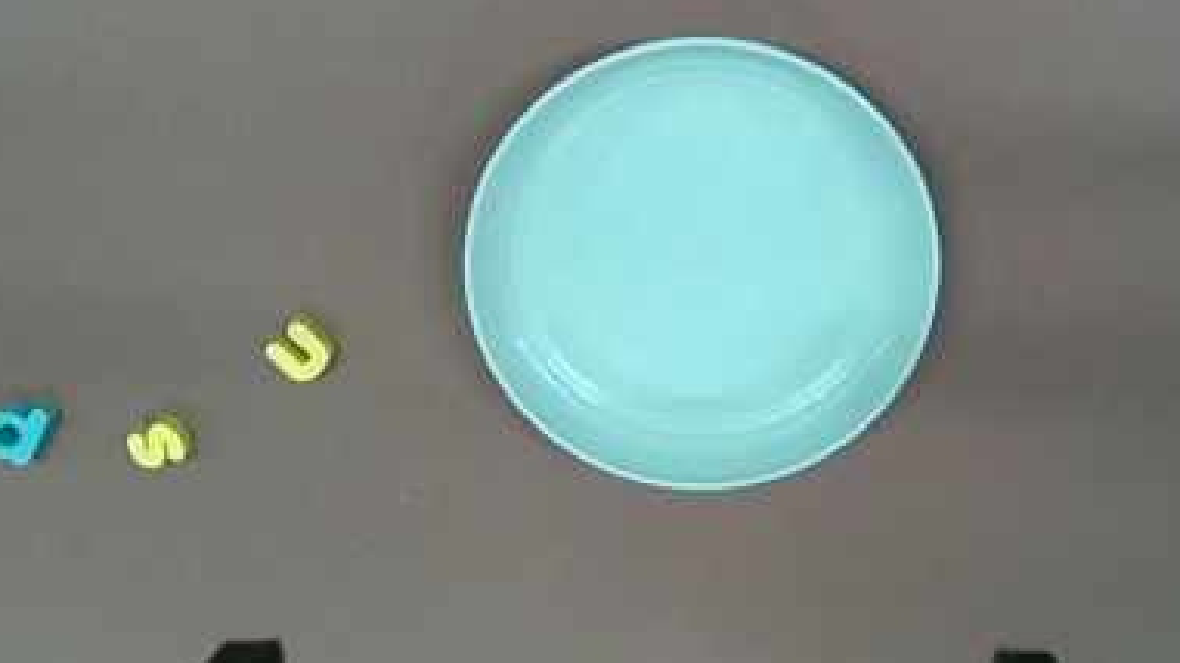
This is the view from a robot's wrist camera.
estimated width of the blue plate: 20 cm.
